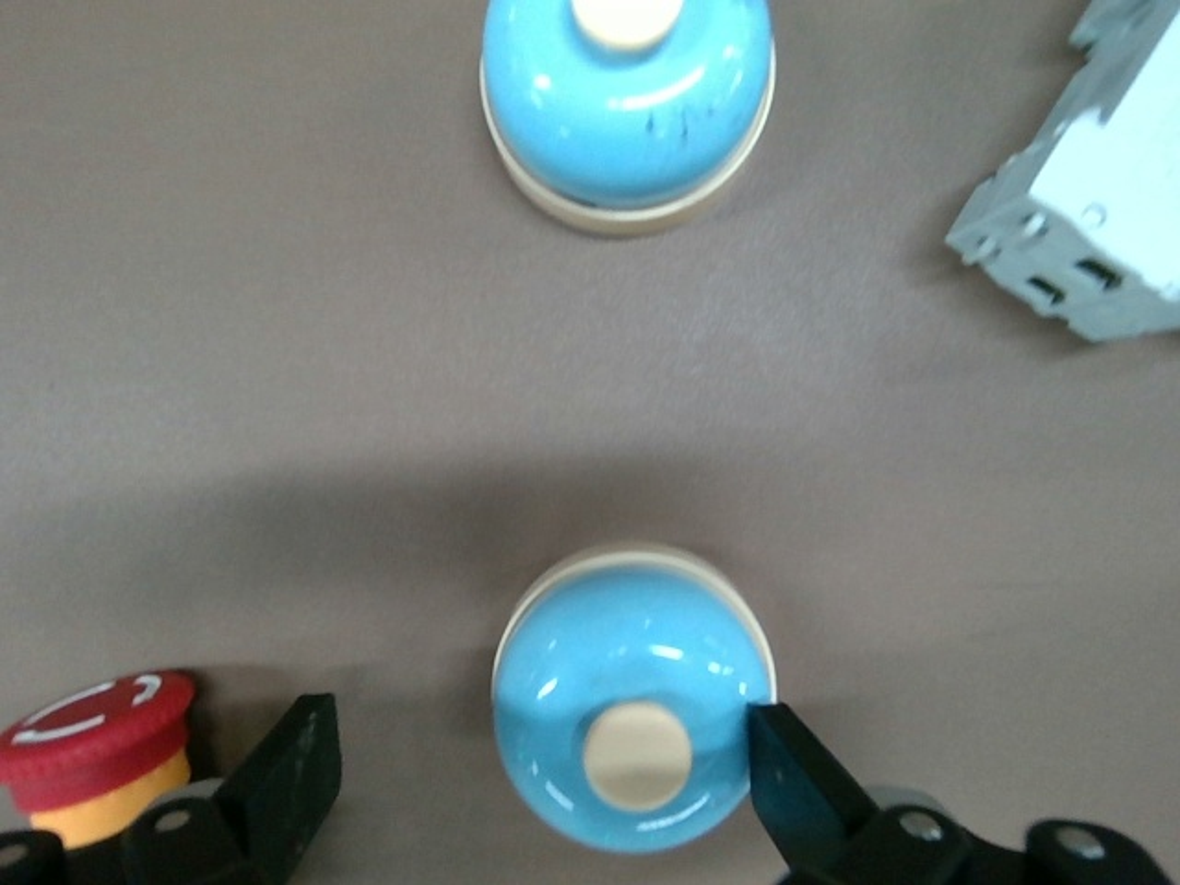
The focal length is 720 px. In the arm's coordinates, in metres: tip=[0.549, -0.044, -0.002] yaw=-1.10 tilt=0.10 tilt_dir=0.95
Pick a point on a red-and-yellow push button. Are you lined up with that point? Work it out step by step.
Red-and-yellow push button: at (93, 756)
Going straight down, the gripper lands at: (546, 705)
Gap right in the picture ~ -0.091 m
Gap up in the picture ~ -0.002 m
Picture right, in the arm's axes = (cos(yaw), sin(yaw)) = (cos(-1.10), sin(-1.10)) = (0.454, -0.891)
Picture up, in the arm's axes = (-sin(yaw), cos(yaw)) = (0.891, 0.454)
Move = gap right * picture right + gap up * picture up = -0.091 * (0.454, -0.891) + (-0.002) * (0.891, 0.454) = (-0.043, 0.080) m
Target = tip + move = (0.549, -0.044) + (-0.043, 0.080) = (0.506, 0.036) m
Length of the move = sqrt((-0.043)**2 + 0.080**2) = 0.091 m
Lined up (within 0.02 m)? 0.091 >= 0.02, so no
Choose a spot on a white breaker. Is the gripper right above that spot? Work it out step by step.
White breaker: at (1075, 222)
Going straight down, the gripper lands at: (546, 705)
Gap right in the picture ~ 0.100 m
Gap up in the picture ~ 0.099 m
Picture right, in the arm's axes = (cos(yaw), sin(yaw)) = (cos(-1.10), sin(-1.10)) = (0.454, -0.891)
Picture up, in the arm's axes = (-sin(yaw), cos(yaw)) = (0.891, 0.454)
Move = gap right * picture right + gap up * picture up = 0.100 * (0.454, -0.891) + 0.099 * (0.891, 0.454) = (0.134, -0.044) m
Target = tip + move = (0.549, -0.044) + (0.134, -0.044) = (0.683, -0.088) m
Length of the move = sqrt(0.134**2 + (-0.044)**2) = 0.141 m
Lined up (within 0.02 m)? 0.141 >= 0.02, so no
